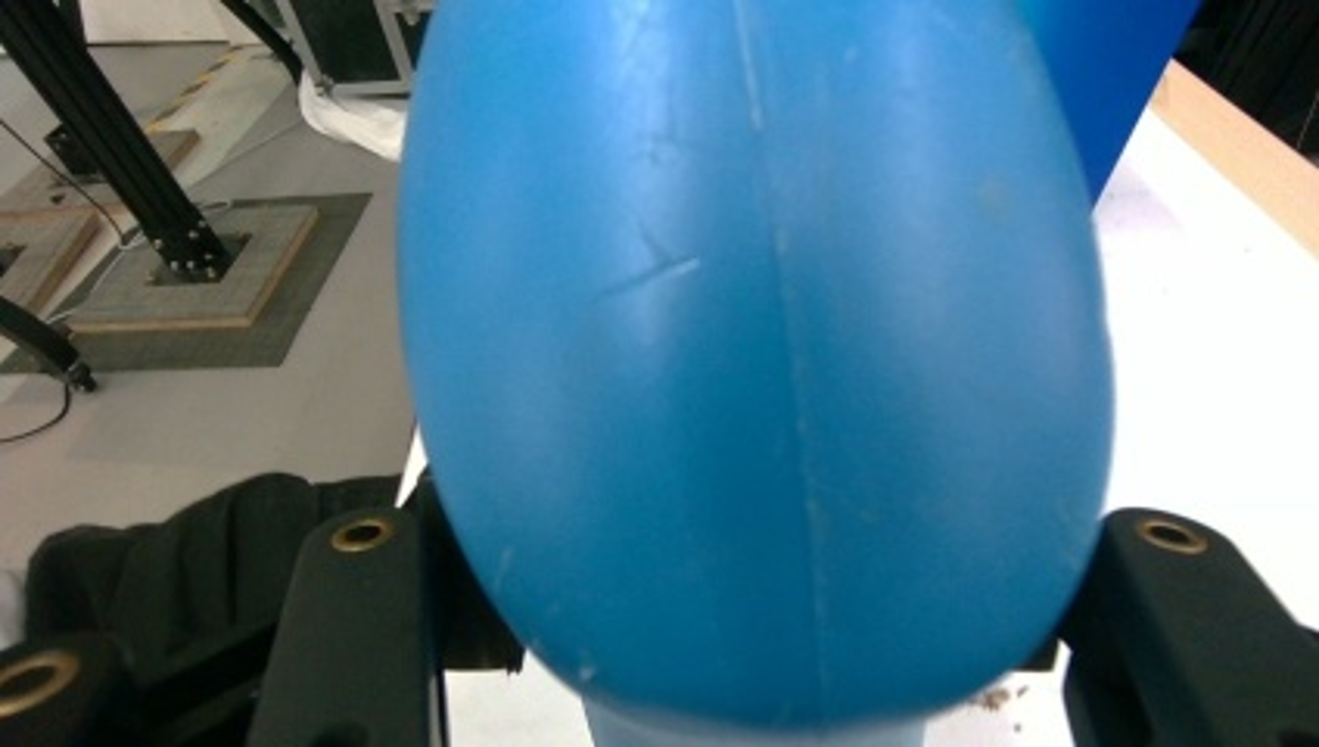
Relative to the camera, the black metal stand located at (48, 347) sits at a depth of 48.0 in.
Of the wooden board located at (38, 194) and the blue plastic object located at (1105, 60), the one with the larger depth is the wooden board.
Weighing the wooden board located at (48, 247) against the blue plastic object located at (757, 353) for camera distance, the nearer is the blue plastic object.
